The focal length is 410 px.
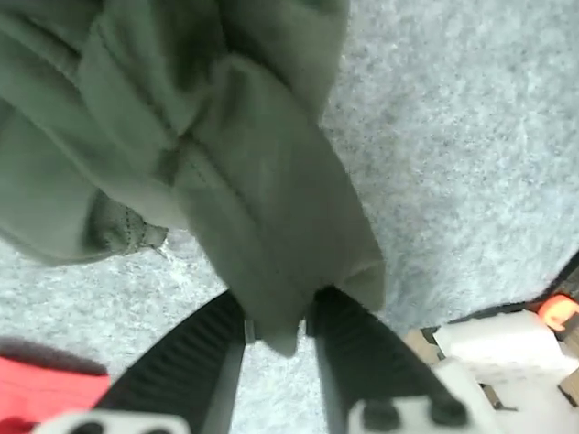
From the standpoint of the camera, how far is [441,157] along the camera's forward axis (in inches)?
6.74

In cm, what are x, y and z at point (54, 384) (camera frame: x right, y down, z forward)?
(-11.0, 7.8, 19.4)

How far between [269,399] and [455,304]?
0.122m

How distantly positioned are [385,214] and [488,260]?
6.4 cm

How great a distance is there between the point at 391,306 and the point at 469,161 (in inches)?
3.31

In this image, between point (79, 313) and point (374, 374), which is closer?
point (374, 374)

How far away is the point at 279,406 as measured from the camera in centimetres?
25.5

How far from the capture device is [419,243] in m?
0.195

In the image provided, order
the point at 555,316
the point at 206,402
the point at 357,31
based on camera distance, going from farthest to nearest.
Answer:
the point at 555,316, the point at 357,31, the point at 206,402

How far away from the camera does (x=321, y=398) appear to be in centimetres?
25.3

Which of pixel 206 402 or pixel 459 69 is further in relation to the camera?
pixel 459 69

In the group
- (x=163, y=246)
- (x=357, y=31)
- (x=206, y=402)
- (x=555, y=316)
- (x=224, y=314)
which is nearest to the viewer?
(x=206, y=402)

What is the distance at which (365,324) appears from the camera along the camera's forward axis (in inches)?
4.25

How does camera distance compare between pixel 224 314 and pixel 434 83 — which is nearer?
pixel 224 314

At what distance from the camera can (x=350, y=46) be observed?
0.469 feet

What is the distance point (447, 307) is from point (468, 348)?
2.2 cm

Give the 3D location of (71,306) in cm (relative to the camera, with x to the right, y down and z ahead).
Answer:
(-9.8, 4.0, 18.6)

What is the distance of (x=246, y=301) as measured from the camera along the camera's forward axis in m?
0.127

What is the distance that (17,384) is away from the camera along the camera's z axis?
0.618ft

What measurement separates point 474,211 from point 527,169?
0.027m

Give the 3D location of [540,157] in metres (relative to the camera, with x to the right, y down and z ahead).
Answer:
(0.106, -0.025, 0.177)

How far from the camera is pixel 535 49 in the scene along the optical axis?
151mm

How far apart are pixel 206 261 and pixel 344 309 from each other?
0.084 m
